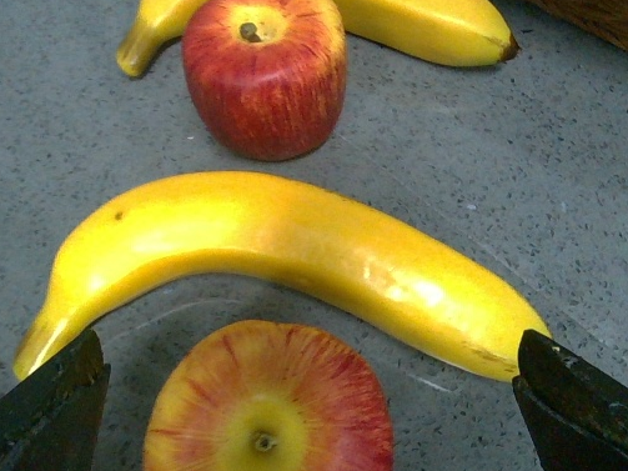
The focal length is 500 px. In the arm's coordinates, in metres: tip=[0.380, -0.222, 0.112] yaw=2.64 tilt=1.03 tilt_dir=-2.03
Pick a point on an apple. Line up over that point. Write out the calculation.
Apple: at (269, 432)
Spot straight below the gripper: (296, 375)
Offset right in the image ≈ -0.008 m
Offset up in the image ≈ -0.013 m
Image right, in the arm's axes = (cos(yaw), sin(yaw)) = (cos(2.64), sin(2.64)) = (-0.877, 0.481)
Image up, in the arm's axes = (-sin(yaw), cos(yaw)) = (-0.481, -0.877)
Move = offset right * image right + offset up * image up = -0.008 * (-0.877, 0.481) + (-0.013) * (-0.481, -0.877) = (0.013, 0.008) m
Goal = tip + move = (0.380, -0.222) + (0.013, 0.008) = (0.393, -0.214) m
Distance to move = sqrt(0.013^2 + 0.008^2) = 0.015 m
Lined up before moving (within 0.02 m)? 0.015 < 0.02, so yes
